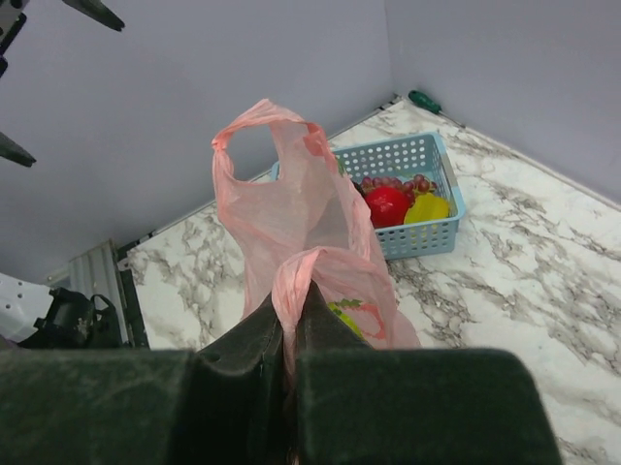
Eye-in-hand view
1. Give a pixel on the blue basket, and its distance along the optical axis in millimetres.
(428, 240), 554 millimeters
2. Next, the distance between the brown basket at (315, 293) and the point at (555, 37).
This photo doesn't show any brown basket.
3. dist the point at (90, 242) to the point at (571, 369)?
approx. 854 millimeters
4. Given the point at (73, 85) and the point at (554, 356), return the one closer to the camera.
the point at (554, 356)
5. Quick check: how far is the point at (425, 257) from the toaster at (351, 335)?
The camera can't see the toaster from here.
